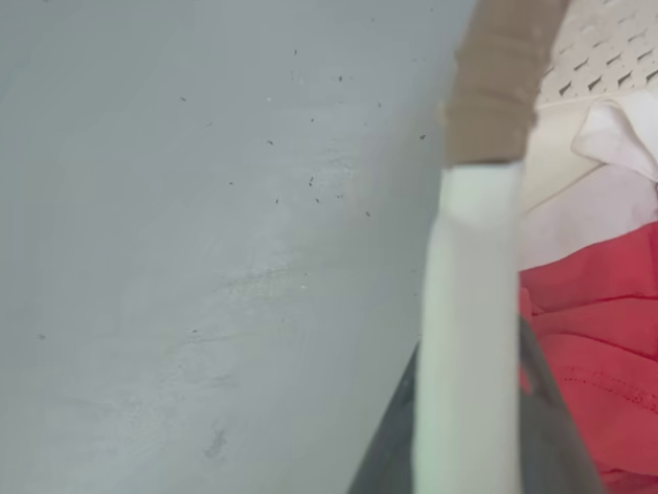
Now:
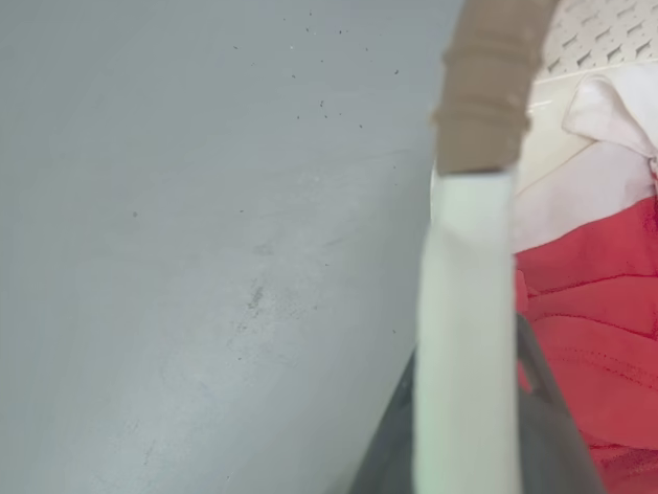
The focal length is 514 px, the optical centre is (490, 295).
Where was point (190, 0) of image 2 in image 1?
[97, 46]
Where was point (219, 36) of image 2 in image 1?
[140, 99]
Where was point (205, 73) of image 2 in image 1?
[123, 156]
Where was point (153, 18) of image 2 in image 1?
[45, 74]
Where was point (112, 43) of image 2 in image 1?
out of view
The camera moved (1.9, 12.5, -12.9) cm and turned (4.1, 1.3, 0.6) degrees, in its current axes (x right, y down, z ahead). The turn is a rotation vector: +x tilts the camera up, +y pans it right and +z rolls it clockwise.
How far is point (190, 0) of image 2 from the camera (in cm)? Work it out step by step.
Match in image 1: (97, 46)
Lens distortion: too large to triangulate
Estimated depth ≈ 40.7 cm
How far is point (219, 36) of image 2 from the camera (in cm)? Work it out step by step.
Match in image 1: (140, 99)
Lens distortion: too large to triangulate
Estimated depth ≈ 41.1 cm
